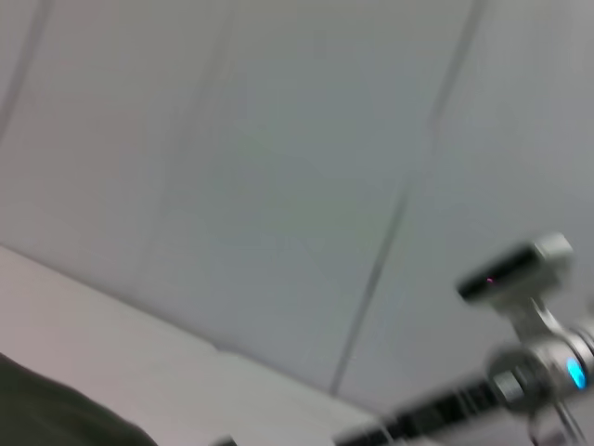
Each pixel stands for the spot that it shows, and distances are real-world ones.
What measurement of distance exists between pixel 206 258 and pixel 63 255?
0.281 metres

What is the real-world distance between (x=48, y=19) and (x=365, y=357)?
84.5cm

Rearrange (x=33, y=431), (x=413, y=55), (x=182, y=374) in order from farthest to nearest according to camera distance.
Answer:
(x=413, y=55) > (x=182, y=374) > (x=33, y=431)

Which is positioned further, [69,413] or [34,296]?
[34,296]

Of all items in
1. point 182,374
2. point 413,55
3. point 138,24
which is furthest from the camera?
point 138,24

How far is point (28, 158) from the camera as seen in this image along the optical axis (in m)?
1.060

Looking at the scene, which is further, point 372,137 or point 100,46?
point 100,46

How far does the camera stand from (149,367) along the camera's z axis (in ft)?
2.336

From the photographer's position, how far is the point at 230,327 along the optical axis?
910 millimetres

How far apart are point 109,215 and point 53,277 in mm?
140

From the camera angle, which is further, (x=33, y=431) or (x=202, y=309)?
(x=202, y=309)

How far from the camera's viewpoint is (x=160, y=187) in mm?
969

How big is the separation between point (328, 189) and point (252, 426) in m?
0.381

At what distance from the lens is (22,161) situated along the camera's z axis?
1.064 m

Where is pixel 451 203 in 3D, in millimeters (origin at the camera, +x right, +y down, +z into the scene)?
(232, -33, 817)

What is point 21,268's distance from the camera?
0.960 meters

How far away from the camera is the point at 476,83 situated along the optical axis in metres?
0.820

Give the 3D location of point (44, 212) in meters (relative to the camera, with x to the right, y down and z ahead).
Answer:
(-0.448, -0.026, 1.039)

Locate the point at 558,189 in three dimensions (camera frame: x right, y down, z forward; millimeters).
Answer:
(364, -51, 775)

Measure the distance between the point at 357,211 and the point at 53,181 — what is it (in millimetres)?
566

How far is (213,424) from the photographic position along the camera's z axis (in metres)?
0.612

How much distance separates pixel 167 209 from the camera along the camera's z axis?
962mm

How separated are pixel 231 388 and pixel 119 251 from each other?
1.217 ft
